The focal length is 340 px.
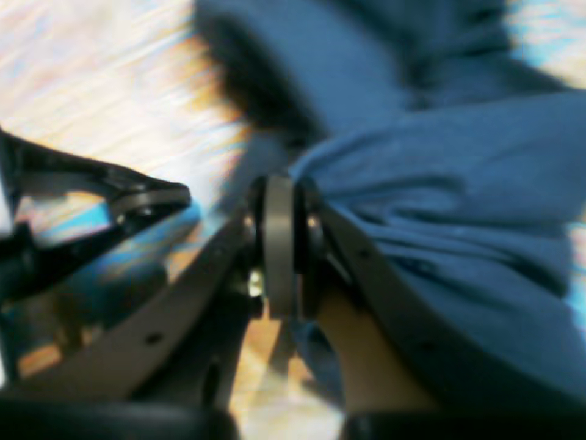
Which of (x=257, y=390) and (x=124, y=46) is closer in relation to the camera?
(x=257, y=390)

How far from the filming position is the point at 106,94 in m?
0.23

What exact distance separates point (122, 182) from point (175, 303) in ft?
0.45

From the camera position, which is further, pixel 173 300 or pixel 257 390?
pixel 257 390

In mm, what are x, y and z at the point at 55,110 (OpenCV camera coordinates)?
(-159, -73, 220)

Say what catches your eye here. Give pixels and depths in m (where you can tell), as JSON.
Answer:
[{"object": "dark blue t-shirt", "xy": [447, 201]}, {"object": "table", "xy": [81, 79], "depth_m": 0.228}]

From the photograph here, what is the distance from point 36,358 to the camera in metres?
0.18

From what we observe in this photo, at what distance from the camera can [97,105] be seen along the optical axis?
224mm

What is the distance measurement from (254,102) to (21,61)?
0.16 m

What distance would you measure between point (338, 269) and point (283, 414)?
0.14 meters

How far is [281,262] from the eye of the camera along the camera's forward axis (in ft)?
0.32

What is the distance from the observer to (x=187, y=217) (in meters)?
0.21

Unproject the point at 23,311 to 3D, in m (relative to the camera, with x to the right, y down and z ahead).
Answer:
(-0.150, 0.051, 0.182)

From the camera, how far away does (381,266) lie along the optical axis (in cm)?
7.6

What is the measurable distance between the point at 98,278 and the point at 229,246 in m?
0.15

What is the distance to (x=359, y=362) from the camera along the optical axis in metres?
0.07

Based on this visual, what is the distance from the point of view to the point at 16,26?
0.23 metres
